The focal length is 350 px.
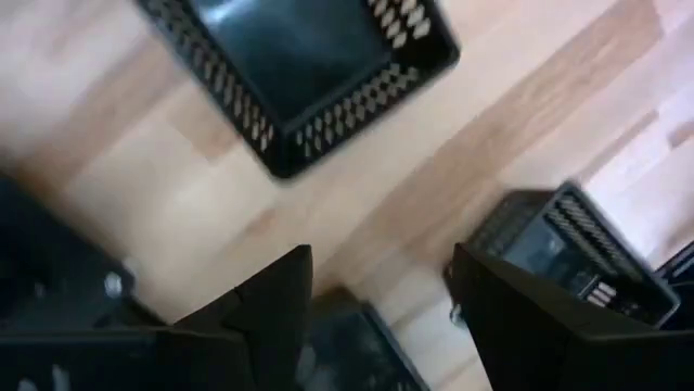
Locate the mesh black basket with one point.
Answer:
(305, 76)

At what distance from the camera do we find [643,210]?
30.5 cm

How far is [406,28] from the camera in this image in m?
0.190

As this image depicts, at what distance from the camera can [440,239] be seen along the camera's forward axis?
0.267 meters

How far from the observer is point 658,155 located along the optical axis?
291mm

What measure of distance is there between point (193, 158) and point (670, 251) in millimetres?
418

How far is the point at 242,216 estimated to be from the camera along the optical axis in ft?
0.746

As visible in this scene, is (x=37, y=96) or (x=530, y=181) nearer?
(x=37, y=96)

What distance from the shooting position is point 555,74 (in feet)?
0.817

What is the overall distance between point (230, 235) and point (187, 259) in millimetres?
32

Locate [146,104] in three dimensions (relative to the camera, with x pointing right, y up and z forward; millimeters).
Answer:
(-115, 53, 197)

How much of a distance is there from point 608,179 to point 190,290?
33.4 centimetres

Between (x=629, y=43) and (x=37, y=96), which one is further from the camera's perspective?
(x=629, y=43)

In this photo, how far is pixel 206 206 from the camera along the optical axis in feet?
0.724

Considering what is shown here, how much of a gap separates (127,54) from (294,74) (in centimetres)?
9.0

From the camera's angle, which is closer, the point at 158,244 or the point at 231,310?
the point at 231,310

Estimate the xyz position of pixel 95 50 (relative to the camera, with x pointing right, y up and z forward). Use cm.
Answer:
(-13.5, 7.9, 18.5)

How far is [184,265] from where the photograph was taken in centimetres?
22.8
